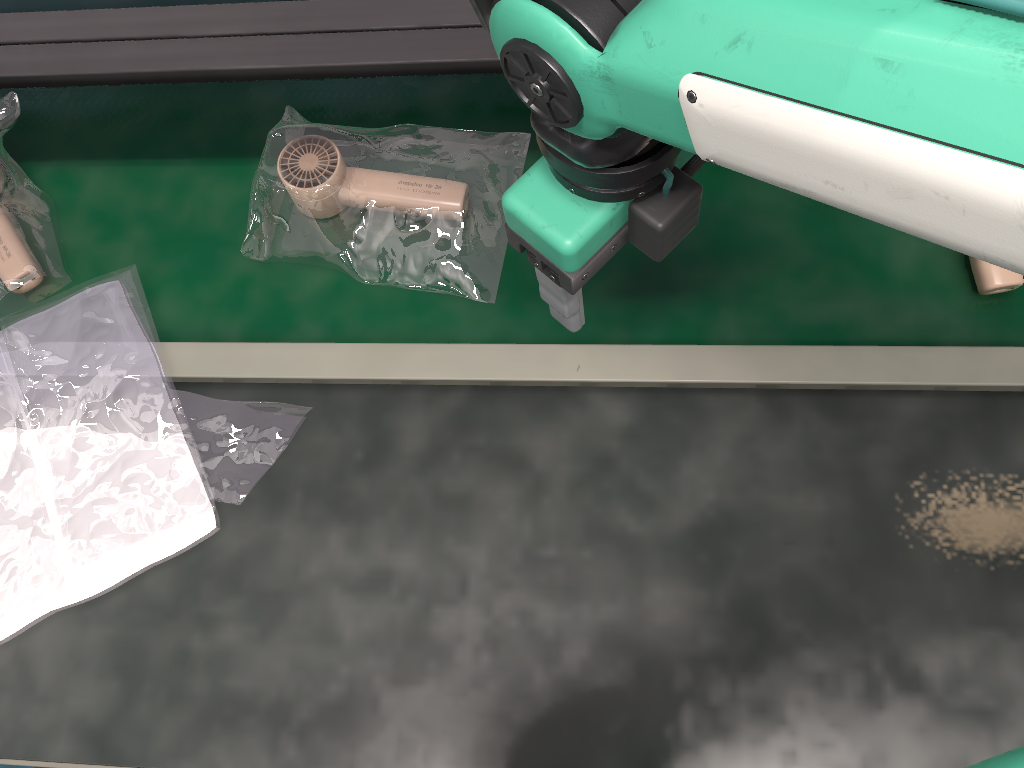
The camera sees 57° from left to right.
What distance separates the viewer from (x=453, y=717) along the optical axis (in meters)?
0.65

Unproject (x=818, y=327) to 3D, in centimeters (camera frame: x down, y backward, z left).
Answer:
(-4.3, -71.6, -23.5)

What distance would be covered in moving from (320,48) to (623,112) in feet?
1.93

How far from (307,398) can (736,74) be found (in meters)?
0.53

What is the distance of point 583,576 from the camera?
0.67 m

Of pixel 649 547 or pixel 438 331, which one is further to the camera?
pixel 438 331

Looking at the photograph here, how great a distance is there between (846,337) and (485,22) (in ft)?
1.31

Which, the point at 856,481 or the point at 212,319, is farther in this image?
the point at 212,319

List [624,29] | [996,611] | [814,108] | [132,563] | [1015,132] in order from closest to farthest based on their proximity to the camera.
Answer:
[1015,132], [814,108], [624,29], [996,611], [132,563]

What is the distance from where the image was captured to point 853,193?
0.28 metres

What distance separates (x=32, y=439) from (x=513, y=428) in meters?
0.39

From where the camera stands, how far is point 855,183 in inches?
10.69

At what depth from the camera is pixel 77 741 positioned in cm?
67.7

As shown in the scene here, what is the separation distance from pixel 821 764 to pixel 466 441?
33.2 cm

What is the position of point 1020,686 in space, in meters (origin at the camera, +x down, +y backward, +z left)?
(0.200, -0.617, -0.336)

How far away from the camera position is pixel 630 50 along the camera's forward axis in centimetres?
31.3

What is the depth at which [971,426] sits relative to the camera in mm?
677

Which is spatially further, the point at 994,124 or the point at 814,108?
the point at 814,108

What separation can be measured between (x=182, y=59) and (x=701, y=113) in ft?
2.30

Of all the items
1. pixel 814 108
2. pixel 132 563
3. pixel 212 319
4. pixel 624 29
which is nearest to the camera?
pixel 814 108

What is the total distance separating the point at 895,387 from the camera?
68.8cm

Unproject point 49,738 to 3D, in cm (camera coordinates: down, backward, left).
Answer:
(25.8, -68.0, 33.7)

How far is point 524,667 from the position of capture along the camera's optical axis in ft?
2.16
